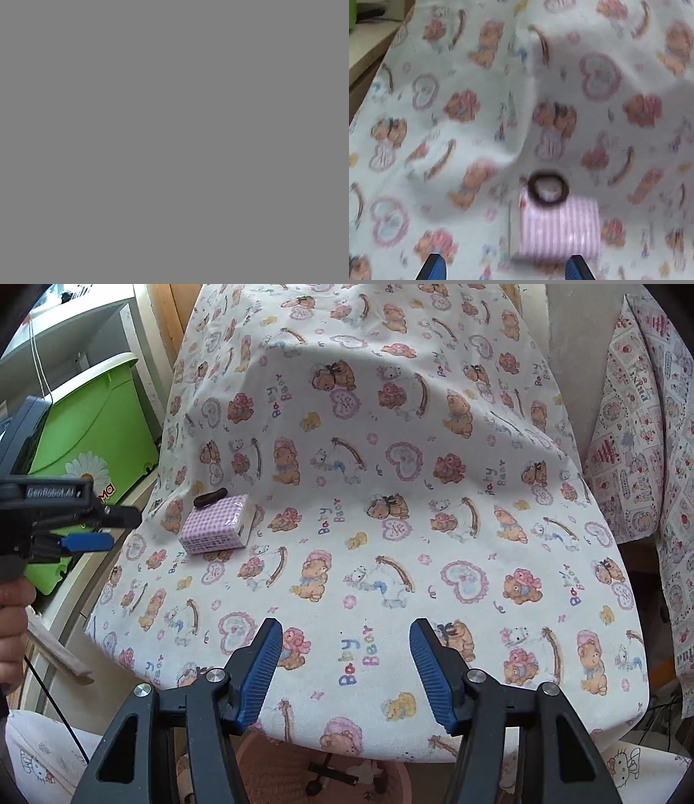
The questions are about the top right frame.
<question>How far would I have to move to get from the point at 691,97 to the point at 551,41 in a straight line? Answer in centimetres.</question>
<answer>My estimate is 11.8 cm.</answer>
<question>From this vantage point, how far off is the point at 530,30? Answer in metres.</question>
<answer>It's about 0.180 m away.</answer>
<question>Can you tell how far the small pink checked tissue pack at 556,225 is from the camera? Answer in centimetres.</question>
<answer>It's roughly 18.4 cm from the lens.</answer>
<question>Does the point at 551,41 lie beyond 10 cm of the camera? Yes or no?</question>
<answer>yes</answer>
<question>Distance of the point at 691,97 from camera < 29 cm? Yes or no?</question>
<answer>yes</answer>
